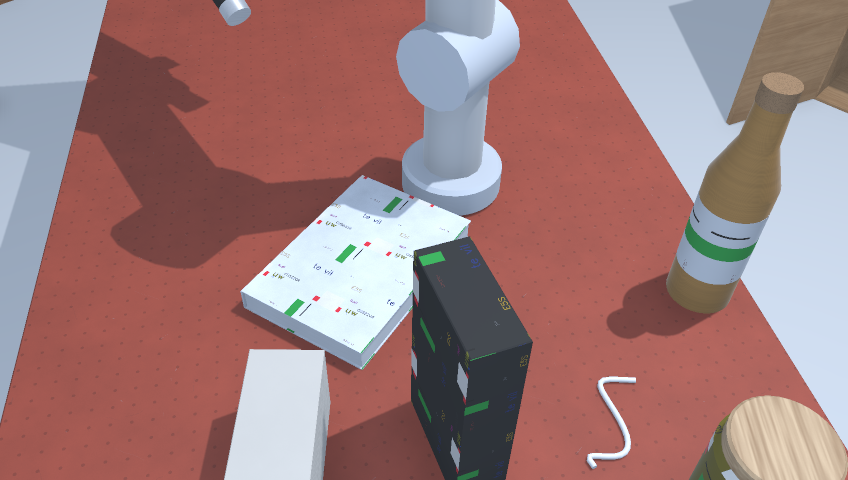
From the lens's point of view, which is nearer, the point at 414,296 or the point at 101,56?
the point at 414,296

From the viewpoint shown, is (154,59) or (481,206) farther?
(154,59)

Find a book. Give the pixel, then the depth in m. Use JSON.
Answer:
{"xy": [352, 270], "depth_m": 0.707}

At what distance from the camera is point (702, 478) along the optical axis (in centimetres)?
50.9

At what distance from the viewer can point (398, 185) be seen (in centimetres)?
83.0

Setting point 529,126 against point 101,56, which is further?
point 101,56

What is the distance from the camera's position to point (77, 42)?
2.351 meters

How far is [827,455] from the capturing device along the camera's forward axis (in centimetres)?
47.0

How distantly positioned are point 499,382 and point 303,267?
288 millimetres

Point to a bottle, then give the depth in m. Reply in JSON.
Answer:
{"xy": [734, 202], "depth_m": 0.618}

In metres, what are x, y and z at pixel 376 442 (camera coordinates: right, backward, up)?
(-0.038, -0.608, -0.161)

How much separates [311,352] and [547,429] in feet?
0.662

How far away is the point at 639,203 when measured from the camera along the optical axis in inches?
32.21

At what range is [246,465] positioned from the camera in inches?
20.18

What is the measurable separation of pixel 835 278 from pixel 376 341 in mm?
1426

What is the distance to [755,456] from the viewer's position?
468mm

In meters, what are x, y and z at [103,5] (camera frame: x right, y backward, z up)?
(-1.056, -2.518, 0.772)

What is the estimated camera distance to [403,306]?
690 mm

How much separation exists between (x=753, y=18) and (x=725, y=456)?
2.426 metres
